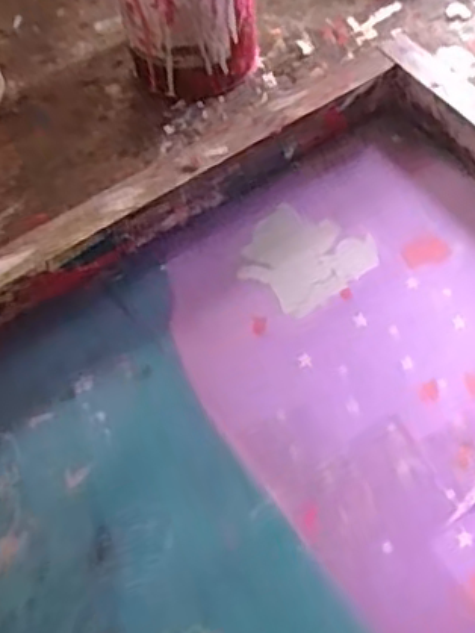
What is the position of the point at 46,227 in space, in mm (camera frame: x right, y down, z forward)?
(-127, -61, 581)

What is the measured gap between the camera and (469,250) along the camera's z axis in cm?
60.3

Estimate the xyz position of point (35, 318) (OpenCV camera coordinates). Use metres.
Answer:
(-0.134, -0.002, 0.595)

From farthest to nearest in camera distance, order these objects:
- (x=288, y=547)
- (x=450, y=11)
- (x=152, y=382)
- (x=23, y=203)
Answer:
(x=450, y=11)
(x=23, y=203)
(x=152, y=382)
(x=288, y=547)

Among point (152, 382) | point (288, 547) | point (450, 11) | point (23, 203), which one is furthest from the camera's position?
point (450, 11)

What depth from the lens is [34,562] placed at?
0.51m

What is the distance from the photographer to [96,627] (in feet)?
1.62

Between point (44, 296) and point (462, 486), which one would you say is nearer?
point (462, 486)

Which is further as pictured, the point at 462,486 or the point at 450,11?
the point at 450,11

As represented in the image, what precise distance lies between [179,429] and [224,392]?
0.04 meters

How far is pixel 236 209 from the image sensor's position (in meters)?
0.63

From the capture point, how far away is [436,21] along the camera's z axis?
727 millimetres

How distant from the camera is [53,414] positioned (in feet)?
1.83

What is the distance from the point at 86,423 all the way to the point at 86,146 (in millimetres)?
229

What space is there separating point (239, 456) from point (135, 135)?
0.28m

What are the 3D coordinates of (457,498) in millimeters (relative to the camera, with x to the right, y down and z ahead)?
(128, 103, 512)

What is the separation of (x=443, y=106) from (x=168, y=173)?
220 millimetres

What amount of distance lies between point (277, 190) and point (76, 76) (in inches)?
8.41

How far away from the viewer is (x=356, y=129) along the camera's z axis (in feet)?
2.17

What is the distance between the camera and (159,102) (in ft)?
2.26

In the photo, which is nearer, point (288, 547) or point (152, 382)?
point (288, 547)

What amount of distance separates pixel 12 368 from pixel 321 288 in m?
0.21

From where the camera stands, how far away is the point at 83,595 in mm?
502
